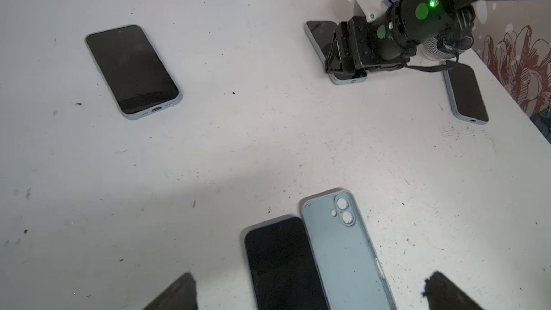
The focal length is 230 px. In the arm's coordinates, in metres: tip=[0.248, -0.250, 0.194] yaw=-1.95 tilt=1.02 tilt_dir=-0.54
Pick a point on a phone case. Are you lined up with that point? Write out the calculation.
Phone case: at (358, 295)
Spot straight below the gripper: (266, 293)
Offset right in the image ≈ 0.106 m
Offset up in the image ≈ -0.003 m
Image right, in the arm's axes = (cos(yaw), sin(yaw)) = (cos(-1.95), sin(-1.95)) = (-0.370, -0.929)
Image up, in the arm's axes = (-sin(yaw), cos(yaw)) = (0.929, -0.370)
Move = offset right × image right + offset up × image up = 0.106 × (-0.370, -0.929) + (-0.003) × (0.929, -0.370) = (-0.042, -0.097) m
Goal = tip + move = (0.248, -0.250) + (-0.042, -0.097) = (0.206, -0.347) m
Length of the move = √((-0.042)² + (-0.097)²) = 0.106 m
Lined up (within 0.02 m)? 0.106 ≥ 0.02, so no
